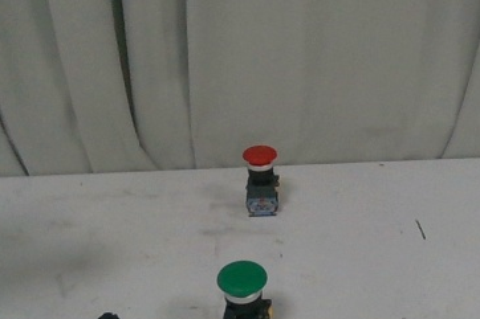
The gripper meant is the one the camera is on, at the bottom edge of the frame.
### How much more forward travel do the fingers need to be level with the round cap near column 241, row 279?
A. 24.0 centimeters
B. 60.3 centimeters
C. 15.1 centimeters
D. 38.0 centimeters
A

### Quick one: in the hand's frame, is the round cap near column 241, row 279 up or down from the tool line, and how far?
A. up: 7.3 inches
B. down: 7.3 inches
B

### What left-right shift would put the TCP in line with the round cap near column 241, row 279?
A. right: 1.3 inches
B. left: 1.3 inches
B

